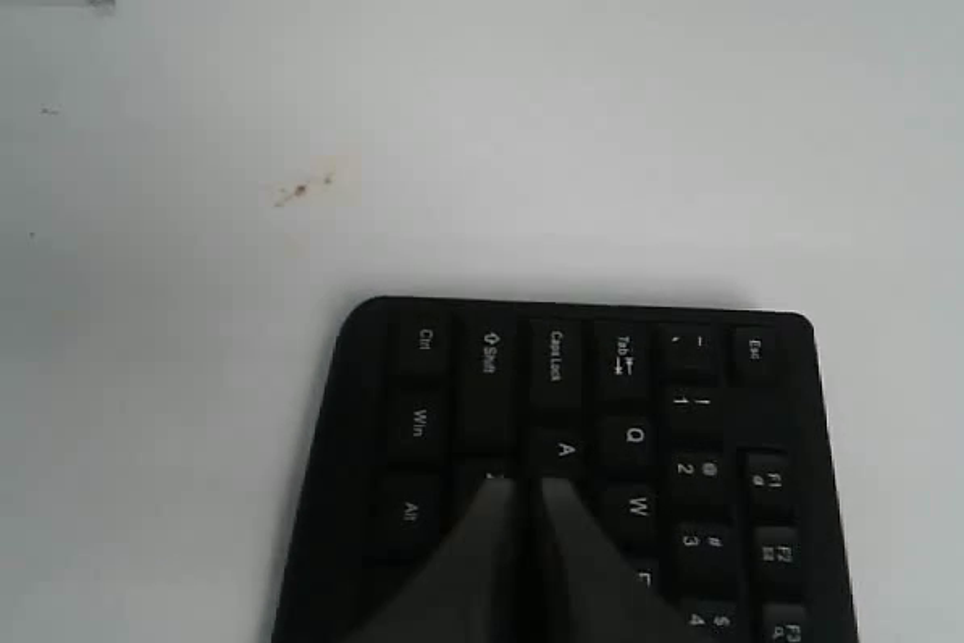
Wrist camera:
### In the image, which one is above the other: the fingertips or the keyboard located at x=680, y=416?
the keyboard located at x=680, y=416

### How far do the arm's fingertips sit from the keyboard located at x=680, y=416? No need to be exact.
11 cm

